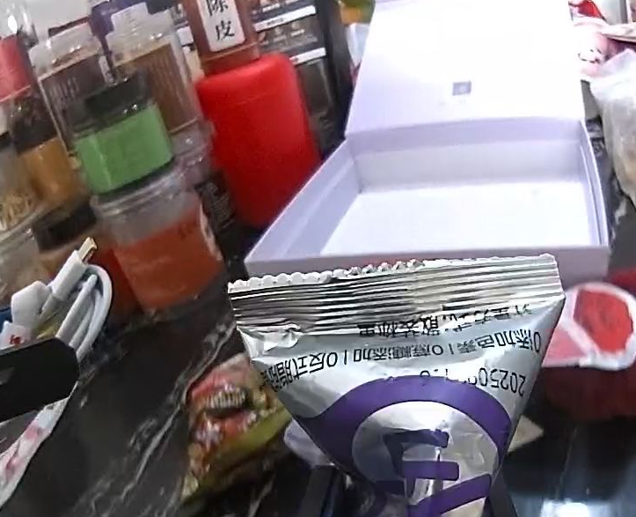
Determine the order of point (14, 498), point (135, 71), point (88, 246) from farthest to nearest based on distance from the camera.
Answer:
point (135, 71) > point (14, 498) > point (88, 246)

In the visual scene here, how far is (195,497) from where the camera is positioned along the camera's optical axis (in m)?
0.252

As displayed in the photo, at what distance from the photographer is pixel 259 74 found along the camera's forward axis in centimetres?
46.3

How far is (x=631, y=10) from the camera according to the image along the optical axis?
75.5 cm

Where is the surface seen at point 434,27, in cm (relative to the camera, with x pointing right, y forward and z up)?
(11.7, 54.7, 25.6)

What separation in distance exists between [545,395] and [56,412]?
33.8 centimetres

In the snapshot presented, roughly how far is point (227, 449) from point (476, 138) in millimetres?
352

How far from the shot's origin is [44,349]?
14.1 centimetres

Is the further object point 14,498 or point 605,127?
point 605,127

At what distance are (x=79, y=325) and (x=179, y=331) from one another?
261mm

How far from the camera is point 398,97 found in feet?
1.681

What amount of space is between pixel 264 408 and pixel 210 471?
4.2 centimetres

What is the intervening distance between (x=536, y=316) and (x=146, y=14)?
514 millimetres

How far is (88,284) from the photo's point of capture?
16.6 cm

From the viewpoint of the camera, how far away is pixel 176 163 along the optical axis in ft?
1.333

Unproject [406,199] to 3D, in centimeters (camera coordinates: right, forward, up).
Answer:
(8.0, 48.9, 5.4)

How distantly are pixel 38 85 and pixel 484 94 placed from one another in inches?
16.49

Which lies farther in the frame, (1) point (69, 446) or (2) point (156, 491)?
(1) point (69, 446)

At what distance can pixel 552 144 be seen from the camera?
441mm

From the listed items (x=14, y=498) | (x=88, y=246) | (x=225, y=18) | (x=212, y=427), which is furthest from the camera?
(x=225, y=18)

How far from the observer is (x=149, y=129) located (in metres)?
0.385

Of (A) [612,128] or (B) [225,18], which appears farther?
(B) [225,18]

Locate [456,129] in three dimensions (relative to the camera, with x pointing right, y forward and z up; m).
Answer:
(0.121, 0.472, 0.120)
